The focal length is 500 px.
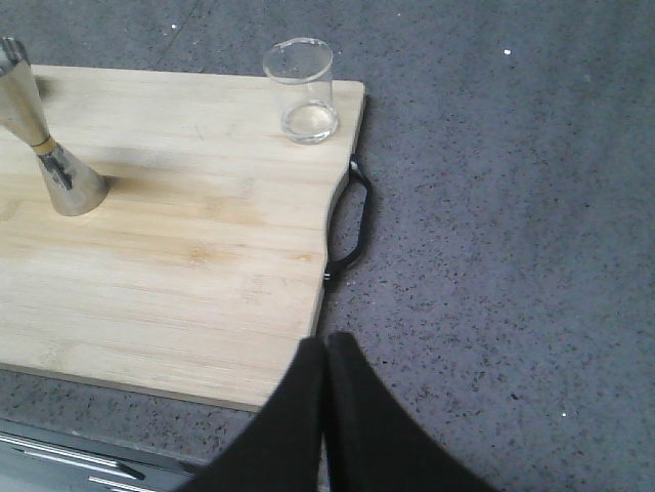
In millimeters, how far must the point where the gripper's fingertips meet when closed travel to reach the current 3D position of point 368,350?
187

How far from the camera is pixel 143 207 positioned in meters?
0.359

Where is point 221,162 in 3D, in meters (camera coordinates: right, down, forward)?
(-0.083, -0.055, 0.380)

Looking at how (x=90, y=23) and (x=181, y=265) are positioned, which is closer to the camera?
(x=181, y=265)

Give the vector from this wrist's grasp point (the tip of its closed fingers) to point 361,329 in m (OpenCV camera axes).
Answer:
(0.018, 0.026, 0.190)

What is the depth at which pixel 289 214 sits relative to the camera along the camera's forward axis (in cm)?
34.4

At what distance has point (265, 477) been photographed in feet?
0.210

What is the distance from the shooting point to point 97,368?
0.284 metres

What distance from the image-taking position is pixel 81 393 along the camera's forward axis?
294 mm

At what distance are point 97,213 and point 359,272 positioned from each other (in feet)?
0.627

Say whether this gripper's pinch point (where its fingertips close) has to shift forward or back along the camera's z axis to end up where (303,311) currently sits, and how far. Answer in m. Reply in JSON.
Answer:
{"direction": "forward", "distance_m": 0.182}

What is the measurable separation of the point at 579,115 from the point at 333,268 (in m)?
0.243

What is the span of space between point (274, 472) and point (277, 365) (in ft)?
0.716

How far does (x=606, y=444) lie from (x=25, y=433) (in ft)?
1.050

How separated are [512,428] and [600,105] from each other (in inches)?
11.00

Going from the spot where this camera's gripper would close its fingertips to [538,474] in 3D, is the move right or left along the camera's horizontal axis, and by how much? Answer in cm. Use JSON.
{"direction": "right", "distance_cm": 10.3}

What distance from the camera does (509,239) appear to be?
1.111ft

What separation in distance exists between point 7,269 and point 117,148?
120 millimetres

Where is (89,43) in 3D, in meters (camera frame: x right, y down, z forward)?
(-0.247, -0.196, 0.516)

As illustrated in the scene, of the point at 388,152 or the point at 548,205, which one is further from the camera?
the point at 388,152

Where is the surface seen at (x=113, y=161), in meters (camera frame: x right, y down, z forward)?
(-0.169, -0.057, 0.389)

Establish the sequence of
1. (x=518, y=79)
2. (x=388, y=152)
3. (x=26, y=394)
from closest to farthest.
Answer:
(x=26, y=394) → (x=388, y=152) → (x=518, y=79)

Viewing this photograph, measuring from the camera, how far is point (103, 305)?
0.312 m

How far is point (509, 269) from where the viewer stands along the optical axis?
1.067 feet

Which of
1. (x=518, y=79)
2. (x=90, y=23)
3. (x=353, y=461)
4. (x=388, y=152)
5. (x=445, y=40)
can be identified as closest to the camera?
(x=353, y=461)

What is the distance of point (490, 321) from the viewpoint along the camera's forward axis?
30.4cm
